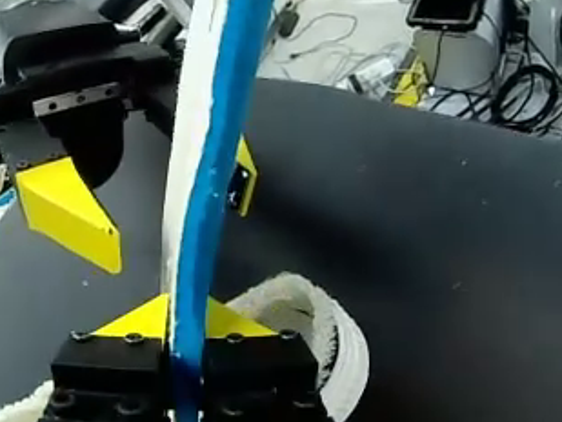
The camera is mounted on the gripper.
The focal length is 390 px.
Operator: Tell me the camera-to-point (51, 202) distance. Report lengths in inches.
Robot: 4.4 inches.
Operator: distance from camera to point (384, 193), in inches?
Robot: 9.1 inches.
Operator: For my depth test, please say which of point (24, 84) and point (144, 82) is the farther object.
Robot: Point (144, 82).
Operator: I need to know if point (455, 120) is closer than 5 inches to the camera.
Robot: No.
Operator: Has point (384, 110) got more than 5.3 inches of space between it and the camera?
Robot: Yes.
